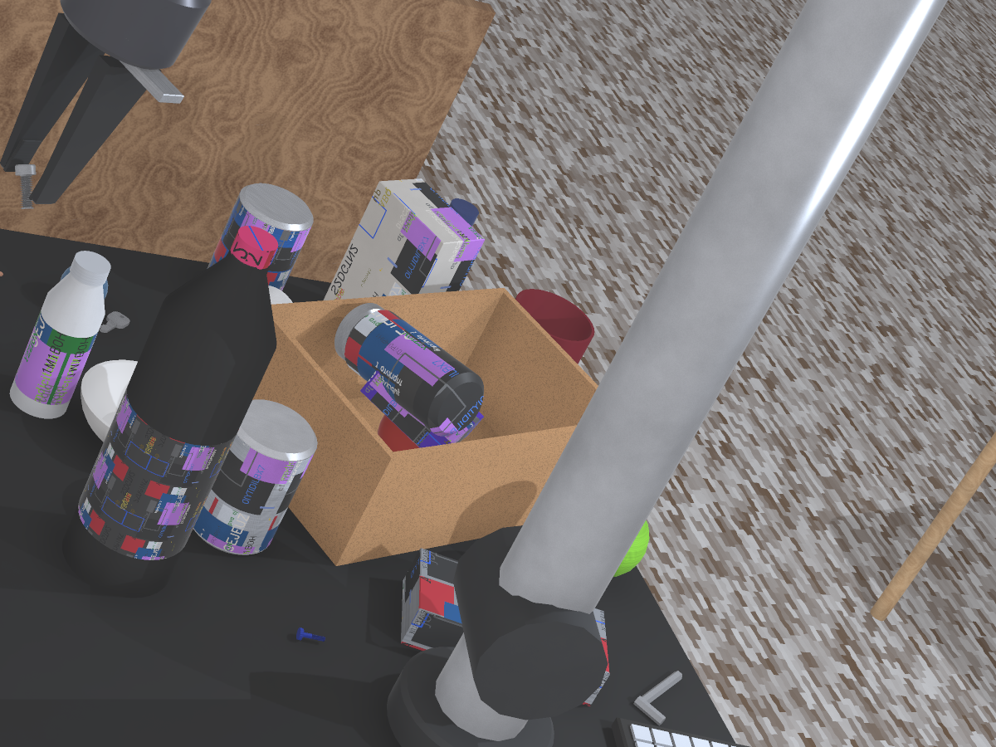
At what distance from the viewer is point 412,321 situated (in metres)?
1.901

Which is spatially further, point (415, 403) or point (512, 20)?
point (512, 20)

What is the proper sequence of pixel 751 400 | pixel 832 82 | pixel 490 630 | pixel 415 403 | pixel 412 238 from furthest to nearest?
pixel 751 400
pixel 412 238
pixel 415 403
pixel 490 630
pixel 832 82

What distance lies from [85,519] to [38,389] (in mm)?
179

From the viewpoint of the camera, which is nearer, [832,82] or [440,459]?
[832,82]

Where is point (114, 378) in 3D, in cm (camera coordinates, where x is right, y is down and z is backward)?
(-32.7, 0.5, -174.9)

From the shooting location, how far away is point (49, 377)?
5.514ft

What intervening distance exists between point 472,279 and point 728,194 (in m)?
2.395

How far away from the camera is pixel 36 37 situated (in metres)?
2.102

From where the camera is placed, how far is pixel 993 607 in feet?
11.723

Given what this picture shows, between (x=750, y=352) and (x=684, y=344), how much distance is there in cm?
261.3

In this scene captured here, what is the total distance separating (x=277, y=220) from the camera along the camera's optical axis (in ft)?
6.257

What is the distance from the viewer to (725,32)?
212.71 inches

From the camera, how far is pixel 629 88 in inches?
188.78

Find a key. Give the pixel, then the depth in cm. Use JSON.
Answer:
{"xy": [114, 322], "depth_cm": 185.5}

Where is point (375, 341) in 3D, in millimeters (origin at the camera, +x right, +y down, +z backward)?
(-106, -28, -1778)

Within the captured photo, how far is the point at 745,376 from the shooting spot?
387.2 centimetres

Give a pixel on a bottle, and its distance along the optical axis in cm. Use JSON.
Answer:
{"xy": [62, 339], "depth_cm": 166.1}

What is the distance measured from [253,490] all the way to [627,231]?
2.605 m
